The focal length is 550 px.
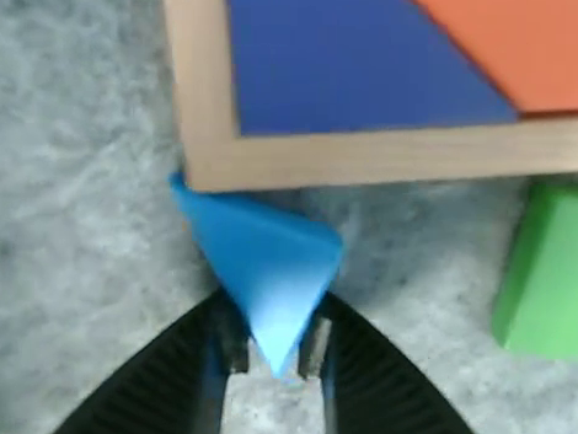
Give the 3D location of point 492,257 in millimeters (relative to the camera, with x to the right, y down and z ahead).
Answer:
(43, 9, 117)

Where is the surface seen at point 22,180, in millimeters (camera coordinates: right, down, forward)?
(-49, -7, 105)

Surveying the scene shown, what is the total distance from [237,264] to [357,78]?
0.04 m

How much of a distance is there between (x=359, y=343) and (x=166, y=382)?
3.5 centimetres

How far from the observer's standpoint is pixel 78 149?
0.10 meters

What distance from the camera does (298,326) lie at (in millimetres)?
105

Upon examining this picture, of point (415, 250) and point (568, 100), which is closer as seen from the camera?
point (568, 100)

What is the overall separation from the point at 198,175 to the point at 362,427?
0.163ft

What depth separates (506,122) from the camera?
0.316ft

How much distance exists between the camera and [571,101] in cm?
9.5

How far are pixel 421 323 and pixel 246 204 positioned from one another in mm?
49

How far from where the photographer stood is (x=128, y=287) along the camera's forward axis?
0.375 feet

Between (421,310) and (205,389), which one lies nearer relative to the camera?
(205,389)

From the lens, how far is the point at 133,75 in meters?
0.10

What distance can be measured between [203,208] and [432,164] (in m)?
0.04

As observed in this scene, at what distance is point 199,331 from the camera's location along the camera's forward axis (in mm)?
105

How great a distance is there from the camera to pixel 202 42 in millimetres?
90

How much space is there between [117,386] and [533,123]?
0.274ft

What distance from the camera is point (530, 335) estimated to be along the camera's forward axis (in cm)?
11.4

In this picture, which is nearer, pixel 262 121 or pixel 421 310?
pixel 262 121

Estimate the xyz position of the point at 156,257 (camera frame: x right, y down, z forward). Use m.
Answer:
(-0.026, 0.008, 0.112)
